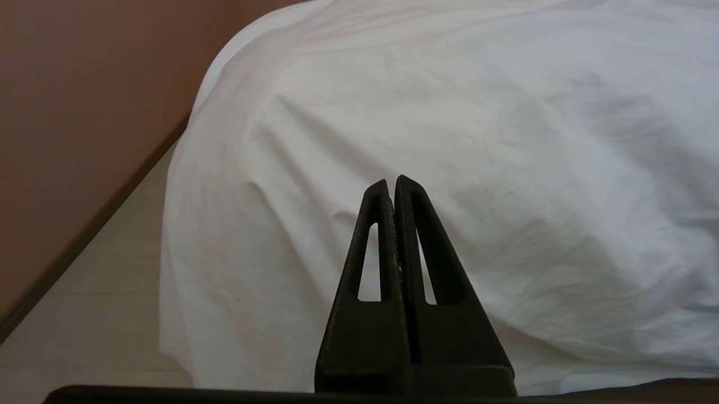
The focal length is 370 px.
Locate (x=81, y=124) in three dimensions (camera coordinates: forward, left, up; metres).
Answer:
(1.095, 0.833, 0.246)

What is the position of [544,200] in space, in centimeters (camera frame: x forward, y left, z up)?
(27.8, -14.1, 0.5)

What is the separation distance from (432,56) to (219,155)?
0.19 metres

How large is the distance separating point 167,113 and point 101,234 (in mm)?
600

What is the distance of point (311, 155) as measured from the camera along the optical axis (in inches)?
10.80

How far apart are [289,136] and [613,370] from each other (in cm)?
44.1

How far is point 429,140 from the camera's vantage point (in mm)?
281

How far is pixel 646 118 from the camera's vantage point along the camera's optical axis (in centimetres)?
28.4

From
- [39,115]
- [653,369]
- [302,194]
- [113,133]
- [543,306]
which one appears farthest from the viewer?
[113,133]

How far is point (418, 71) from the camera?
29.5 cm

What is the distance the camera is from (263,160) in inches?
10.71

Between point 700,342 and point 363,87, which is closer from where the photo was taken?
point 363,87

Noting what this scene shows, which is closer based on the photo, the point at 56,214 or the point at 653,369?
the point at 653,369

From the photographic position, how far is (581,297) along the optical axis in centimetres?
30.6

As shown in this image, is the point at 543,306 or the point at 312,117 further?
the point at 543,306

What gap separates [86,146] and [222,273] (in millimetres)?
1090

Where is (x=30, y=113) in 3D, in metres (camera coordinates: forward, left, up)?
(0.948, 0.853, 0.243)

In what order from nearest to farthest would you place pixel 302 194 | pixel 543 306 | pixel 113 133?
1. pixel 302 194
2. pixel 543 306
3. pixel 113 133

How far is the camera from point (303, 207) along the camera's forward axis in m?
0.28

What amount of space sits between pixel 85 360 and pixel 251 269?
2.539 feet

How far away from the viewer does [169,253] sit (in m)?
0.35

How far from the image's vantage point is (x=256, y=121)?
0.891ft

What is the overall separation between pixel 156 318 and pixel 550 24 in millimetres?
953
